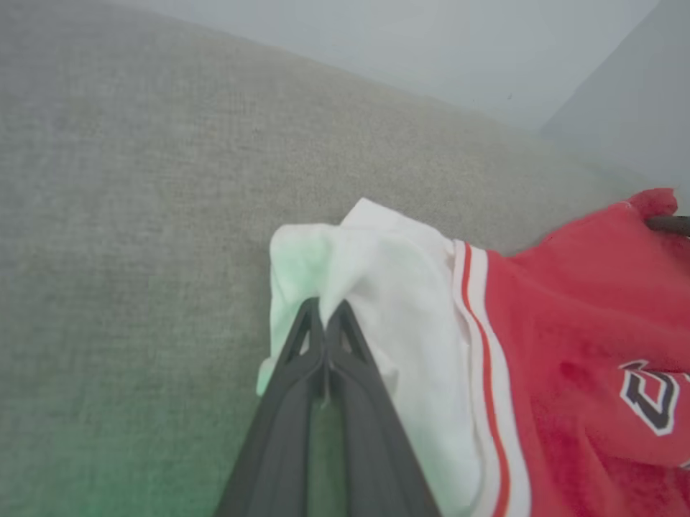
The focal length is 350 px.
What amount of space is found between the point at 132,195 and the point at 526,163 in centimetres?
27.5

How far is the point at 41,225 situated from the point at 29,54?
10.8 centimetres

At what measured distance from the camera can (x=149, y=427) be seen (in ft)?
0.31

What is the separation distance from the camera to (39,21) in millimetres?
178

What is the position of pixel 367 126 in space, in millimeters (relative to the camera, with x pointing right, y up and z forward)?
(14, 83, 225)

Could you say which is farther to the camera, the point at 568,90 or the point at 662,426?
the point at 568,90

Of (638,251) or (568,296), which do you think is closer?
(568,296)

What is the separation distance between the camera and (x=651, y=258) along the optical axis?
0.26 m

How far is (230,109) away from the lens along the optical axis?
7.27 inches

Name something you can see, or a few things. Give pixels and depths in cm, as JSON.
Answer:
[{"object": "pale wall", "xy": [520, 42], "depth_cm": 50.4}]

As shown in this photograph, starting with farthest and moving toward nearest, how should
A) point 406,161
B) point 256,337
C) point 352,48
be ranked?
point 352,48, point 406,161, point 256,337

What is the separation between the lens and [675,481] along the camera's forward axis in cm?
14.0

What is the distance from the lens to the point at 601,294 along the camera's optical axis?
19.4 centimetres

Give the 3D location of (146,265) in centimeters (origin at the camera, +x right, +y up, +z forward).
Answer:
(-6.9, -0.2, 12.0)

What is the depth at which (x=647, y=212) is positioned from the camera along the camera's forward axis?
0.30m

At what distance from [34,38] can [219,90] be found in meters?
0.09

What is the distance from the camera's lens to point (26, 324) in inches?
3.81

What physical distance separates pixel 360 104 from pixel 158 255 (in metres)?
0.17
